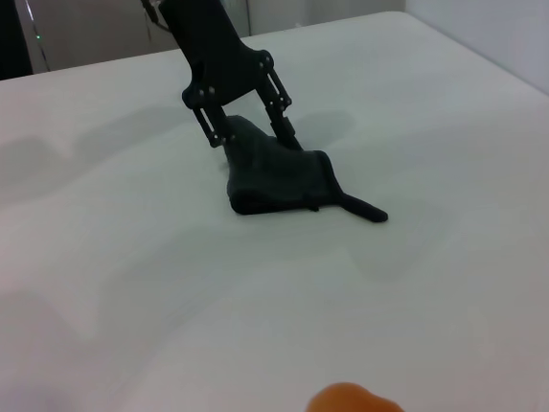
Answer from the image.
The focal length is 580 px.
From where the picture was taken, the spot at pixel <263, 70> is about 467 mm away.
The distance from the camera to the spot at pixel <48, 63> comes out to 1801 mm.
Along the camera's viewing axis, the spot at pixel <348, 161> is 529 mm out.
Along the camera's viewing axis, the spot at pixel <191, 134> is 580 mm out.
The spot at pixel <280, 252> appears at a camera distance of 437 mm.
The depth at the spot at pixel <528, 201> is 470 mm.
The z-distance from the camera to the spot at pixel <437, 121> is 579 mm.
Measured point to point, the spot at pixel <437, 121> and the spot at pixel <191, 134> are 247 mm apart.
